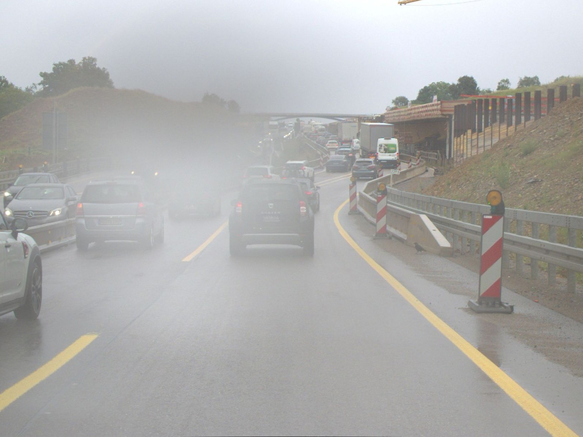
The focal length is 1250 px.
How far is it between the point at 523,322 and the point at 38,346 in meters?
6.74

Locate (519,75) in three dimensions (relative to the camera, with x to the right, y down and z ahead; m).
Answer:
(2.79, -1.74, 15.27)

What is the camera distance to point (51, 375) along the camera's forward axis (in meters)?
10.5

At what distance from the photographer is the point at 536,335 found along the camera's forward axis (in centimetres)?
1334

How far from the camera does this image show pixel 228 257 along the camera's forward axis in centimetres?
2561

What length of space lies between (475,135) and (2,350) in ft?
23.2

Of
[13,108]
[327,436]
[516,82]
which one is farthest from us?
[516,82]

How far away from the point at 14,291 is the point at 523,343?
696cm

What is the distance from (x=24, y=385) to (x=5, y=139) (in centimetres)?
210

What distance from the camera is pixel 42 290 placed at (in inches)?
427

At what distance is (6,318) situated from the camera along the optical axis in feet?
35.2

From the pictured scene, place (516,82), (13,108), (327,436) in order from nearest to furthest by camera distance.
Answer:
(327,436)
(13,108)
(516,82)

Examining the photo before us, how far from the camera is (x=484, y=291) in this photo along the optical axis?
15.4m

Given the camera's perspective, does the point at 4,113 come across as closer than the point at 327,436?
No

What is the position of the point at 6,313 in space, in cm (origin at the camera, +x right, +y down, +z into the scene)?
(-245, 81, 1071)

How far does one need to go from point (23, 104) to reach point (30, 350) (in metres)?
2.12

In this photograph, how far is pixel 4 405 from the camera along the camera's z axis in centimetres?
885

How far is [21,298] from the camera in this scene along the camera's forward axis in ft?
35.4

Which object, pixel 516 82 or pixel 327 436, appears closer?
pixel 327 436

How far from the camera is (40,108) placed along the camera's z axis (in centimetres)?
1079

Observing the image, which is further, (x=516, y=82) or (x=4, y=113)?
(x=516, y=82)

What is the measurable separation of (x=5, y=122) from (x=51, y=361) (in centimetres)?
212

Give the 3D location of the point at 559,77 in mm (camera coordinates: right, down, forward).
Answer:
(3254, -1703, 15191)
